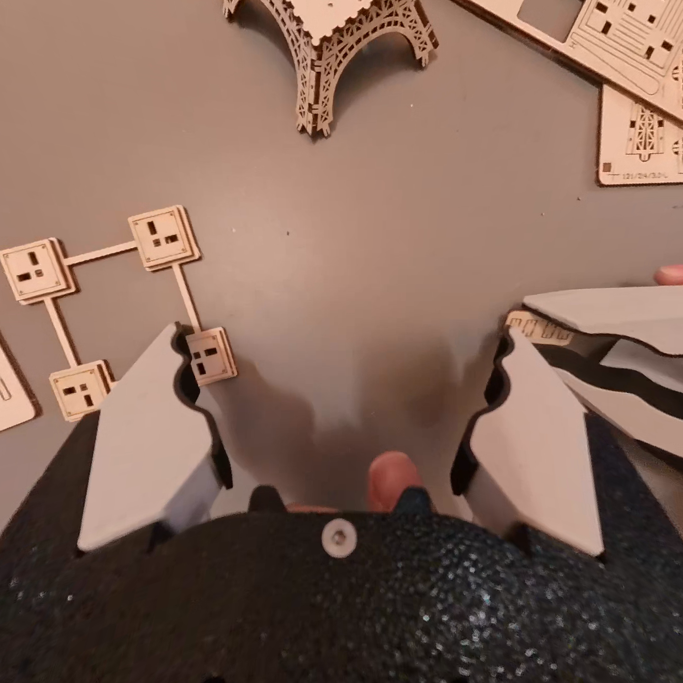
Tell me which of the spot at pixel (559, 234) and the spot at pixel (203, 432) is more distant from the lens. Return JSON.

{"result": "spot at pixel (559, 234)"}

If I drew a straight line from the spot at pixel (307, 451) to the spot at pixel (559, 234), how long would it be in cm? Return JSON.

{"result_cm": 17.0}

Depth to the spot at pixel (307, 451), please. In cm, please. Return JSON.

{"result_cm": 15.0}

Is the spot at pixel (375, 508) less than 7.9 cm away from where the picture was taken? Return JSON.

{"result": false}

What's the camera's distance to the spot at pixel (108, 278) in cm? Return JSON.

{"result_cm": 13.6}

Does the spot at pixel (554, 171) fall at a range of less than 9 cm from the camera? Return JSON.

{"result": false}

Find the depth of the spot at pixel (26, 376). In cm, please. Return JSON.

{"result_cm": 13.7}

